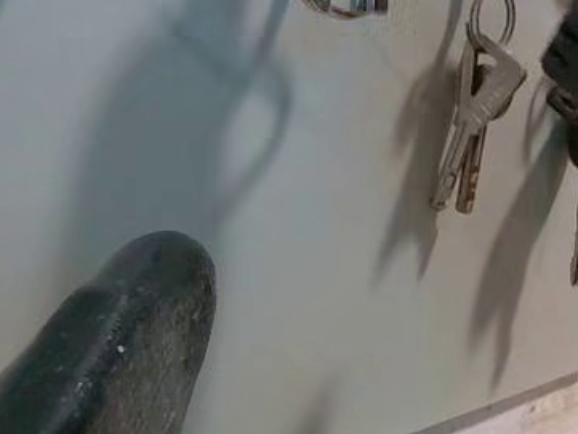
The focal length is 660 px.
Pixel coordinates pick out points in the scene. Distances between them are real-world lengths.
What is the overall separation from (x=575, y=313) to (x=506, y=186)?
9.3 centimetres

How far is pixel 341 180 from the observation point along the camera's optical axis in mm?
192

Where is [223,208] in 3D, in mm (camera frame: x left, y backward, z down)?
(17, -174, -2)

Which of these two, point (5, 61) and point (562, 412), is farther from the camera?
point (562, 412)

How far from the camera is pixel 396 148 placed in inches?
7.88

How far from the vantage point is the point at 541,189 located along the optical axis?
0.246 metres

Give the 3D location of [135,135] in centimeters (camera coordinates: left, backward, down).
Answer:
(3.5, -15.7, -1.9)

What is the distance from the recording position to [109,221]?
15.9cm

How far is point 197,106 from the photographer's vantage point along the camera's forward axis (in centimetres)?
16.3

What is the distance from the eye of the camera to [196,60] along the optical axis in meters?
0.160

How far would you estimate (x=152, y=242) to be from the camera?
0.097 meters

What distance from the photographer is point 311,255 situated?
19.3 cm

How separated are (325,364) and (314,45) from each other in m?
0.099

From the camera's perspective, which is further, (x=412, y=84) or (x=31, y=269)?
(x=412, y=84)

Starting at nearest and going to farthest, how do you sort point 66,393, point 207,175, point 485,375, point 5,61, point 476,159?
1. point 66,393
2. point 5,61
3. point 207,175
4. point 476,159
5. point 485,375

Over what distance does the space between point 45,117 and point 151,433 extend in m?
0.089

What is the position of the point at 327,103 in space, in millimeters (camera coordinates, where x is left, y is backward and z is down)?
(-11, -183, -32)

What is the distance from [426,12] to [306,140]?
0.056 meters

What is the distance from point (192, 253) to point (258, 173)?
0.081 meters

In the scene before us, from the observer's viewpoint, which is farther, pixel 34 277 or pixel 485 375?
pixel 485 375

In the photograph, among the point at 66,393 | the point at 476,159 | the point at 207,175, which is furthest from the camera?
the point at 476,159

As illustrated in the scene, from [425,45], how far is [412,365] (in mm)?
113

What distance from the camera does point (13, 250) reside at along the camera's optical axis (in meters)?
0.148
